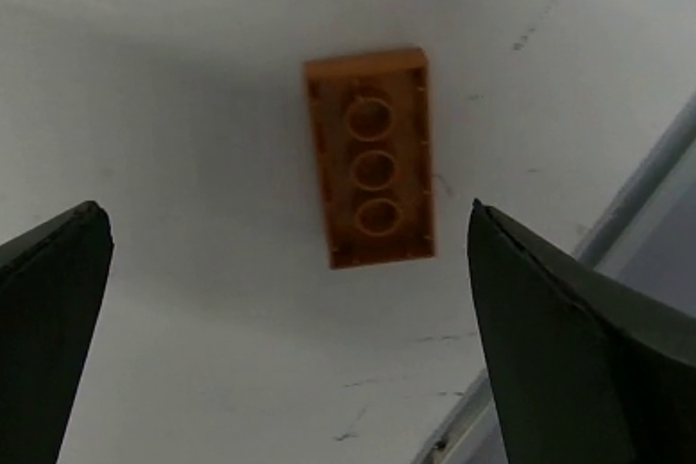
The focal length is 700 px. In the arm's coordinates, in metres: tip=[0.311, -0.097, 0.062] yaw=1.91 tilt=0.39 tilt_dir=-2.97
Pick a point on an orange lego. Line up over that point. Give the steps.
Orange lego: at (371, 97)
Where the gripper would land: (282, 109)
Offset right in the picture ≈ 0.023 m
Offset up in the picture ≈ 0.010 m
Picture right, in the arm's axes = (cos(yaw), sin(yaw)) = (cos(1.91), sin(1.91)) = (-0.333, 0.943)
Picture up, in the arm's axes = (-sin(yaw), cos(yaw)) = (-0.943, -0.333)
Move = offset right · picture right + offset up · picture up = 0.023 · (-0.333, 0.943) + 0.010 · (-0.943, -0.333) = (-0.017, 0.018) m
New position = tip + move = (0.311, -0.097) + (-0.017, 0.018) = (0.294, -0.079) m
Distance to move = √((-0.017)² + 0.018²) = 0.025 m
Lined up before moving (within 0.02 m)? 0.025 ≥ 0.02, so no
